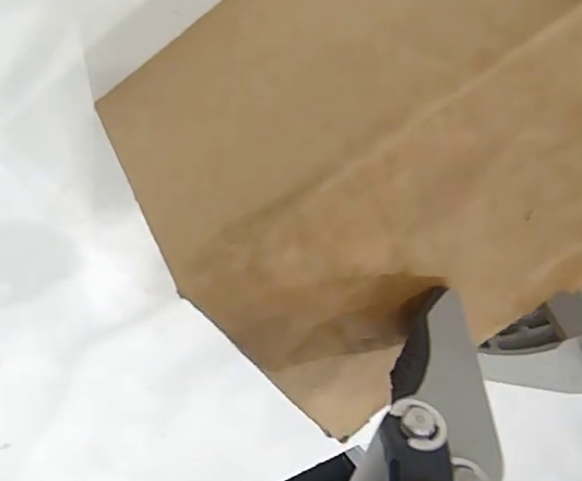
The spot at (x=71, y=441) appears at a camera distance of 8.6 inches.
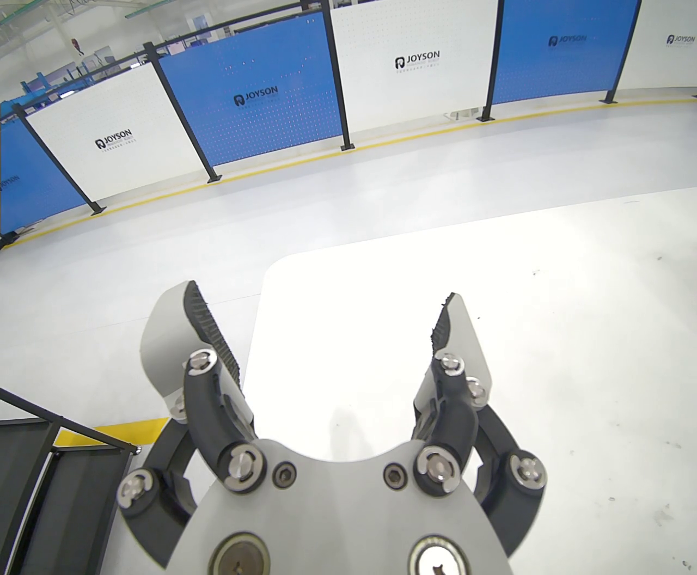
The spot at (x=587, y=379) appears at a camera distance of 9.5 inches.
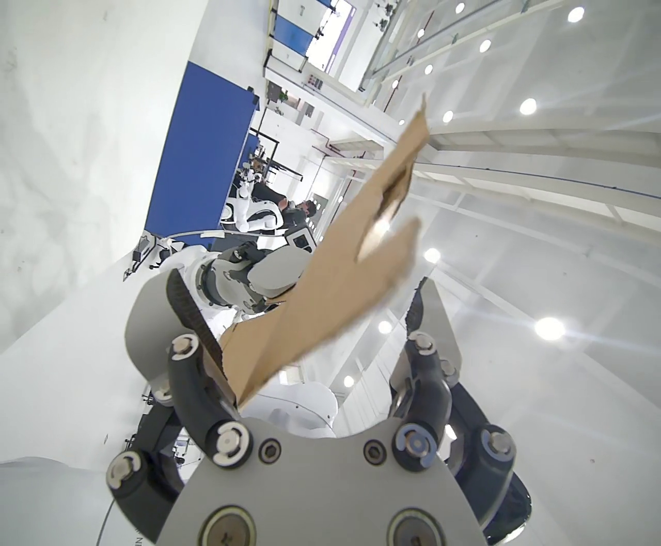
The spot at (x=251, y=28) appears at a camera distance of 137.3 inches.
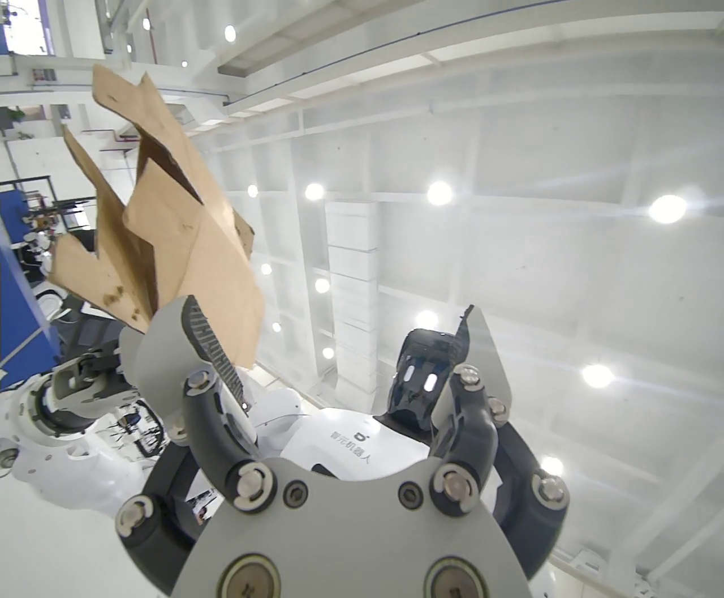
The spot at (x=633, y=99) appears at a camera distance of 77.5 inches.
